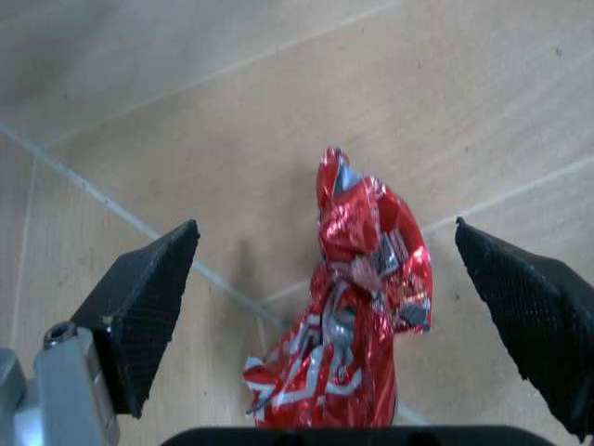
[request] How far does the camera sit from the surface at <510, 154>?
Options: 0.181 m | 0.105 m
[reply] 0.181 m
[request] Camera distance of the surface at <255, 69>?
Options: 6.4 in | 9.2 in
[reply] 9.2 in
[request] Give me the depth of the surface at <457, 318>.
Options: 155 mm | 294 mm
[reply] 155 mm
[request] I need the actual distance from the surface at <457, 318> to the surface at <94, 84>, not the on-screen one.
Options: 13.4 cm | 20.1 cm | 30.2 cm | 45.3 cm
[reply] 30.2 cm
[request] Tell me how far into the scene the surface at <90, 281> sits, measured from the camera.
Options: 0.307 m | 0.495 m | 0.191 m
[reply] 0.191 m
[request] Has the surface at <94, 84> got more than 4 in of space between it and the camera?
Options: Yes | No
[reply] Yes
